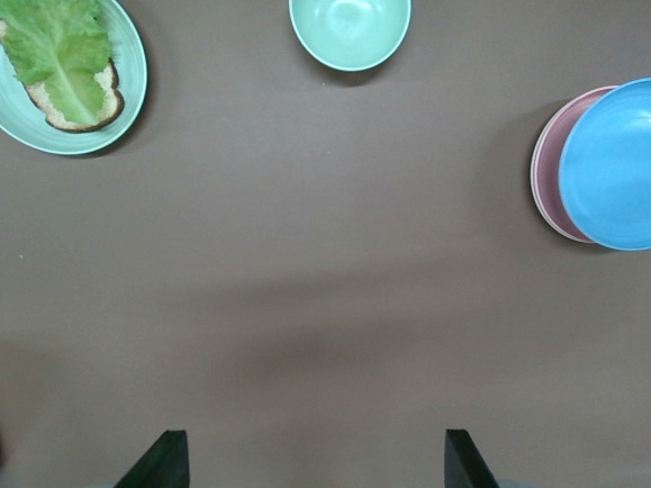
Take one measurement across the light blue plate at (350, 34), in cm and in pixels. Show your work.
Actual size ≈ 12.2 cm
Opposite edges: (297, 35), (404, 35)
Apparent size = 404 - 297 = 107 px
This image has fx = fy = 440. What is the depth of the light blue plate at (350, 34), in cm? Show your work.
Depth = focal length · actual size / apparent size = 440 · 12.2 / 107 = 50.2 cm
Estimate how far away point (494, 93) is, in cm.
55.9
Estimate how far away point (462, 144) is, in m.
0.570
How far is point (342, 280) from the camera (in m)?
0.597
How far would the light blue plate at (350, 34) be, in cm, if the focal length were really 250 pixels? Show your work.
Depth = focal length · actual size / apparent size = 250 · 12.2 / 107 = 28.5 cm
